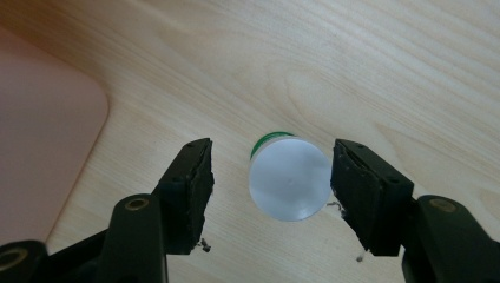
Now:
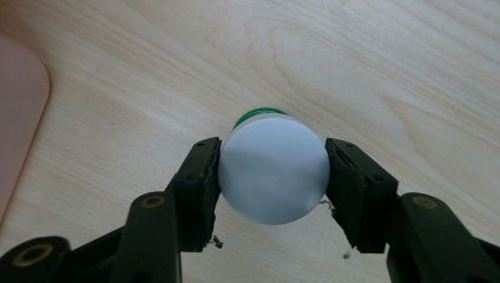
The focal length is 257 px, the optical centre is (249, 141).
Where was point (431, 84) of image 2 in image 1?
[414, 115]
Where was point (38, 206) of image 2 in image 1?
[86, 210]
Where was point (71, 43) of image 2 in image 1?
[127, 77]
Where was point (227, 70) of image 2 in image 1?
[249, 101]
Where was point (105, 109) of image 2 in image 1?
[150, 129]
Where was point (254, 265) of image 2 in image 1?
[267, 267]
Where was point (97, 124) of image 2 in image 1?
[142, 142]
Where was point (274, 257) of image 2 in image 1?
[284, 260]
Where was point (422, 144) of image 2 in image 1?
[409, 164]
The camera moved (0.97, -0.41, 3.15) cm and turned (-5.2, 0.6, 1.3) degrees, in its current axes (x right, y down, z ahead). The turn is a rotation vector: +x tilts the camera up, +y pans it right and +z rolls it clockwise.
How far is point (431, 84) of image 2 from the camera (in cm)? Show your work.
In image 1: (414, 115)
Lens distortion: small
Without the rotation = (414, 115) rotated by (5.2, -0.6, -1.3) degrees = (412, 88)
Parallax in x = 412 - 431 = -19 px
Pixels from centre = 412 - 249 = 163 px
Depth = (focal length × move right - pixels from centre × move ahead) / parallax = (257 × 0.97 - 163 × 3.15) / (-19) = (249.29 - 513.45) / (-19) = -264.16 / (-19) = 13.9 cm
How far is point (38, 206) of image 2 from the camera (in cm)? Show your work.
In image 1: (86, 210)
Lens distortion: small
Without the rotation = (86, 210) rotated by (5.2, -0.6, -1.3) degrees = (87, 190)
Parallax in x = 87 - 38 = 49 px
Pixels from centre = 87 - 249 = -162 px
Depth = (focal length × move right - pixels from centre × move ahead) / parallax = (257 × 0.97 - (-162) × 3.15) / 49 = (249.29 - (-510.3)) / 49 = 759.59 / 49 = 15.5 cm
